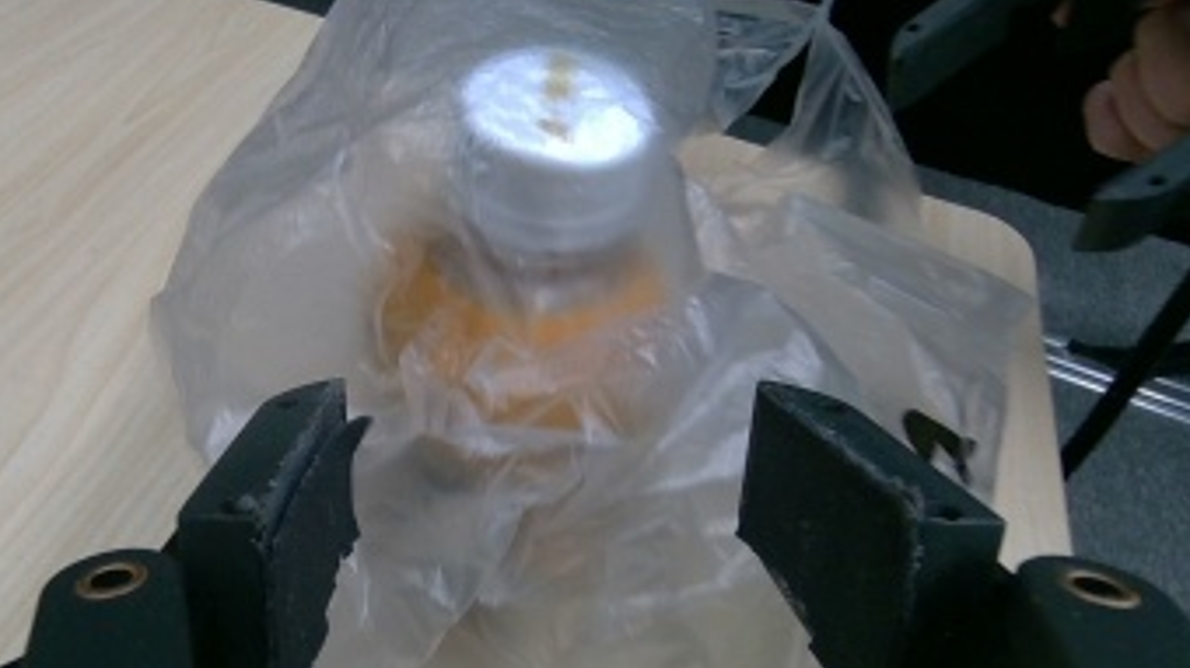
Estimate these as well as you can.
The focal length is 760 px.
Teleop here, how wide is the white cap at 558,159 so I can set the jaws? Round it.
About 3 cm.
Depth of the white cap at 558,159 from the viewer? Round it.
I'd estimate 10 cm.
